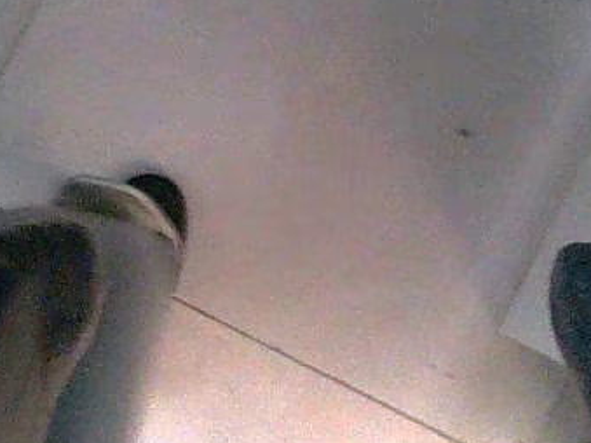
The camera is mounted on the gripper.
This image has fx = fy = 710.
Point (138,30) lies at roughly 584 mm from the camera.
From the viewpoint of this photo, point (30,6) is 572 mm away.
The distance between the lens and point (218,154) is 603 mm.
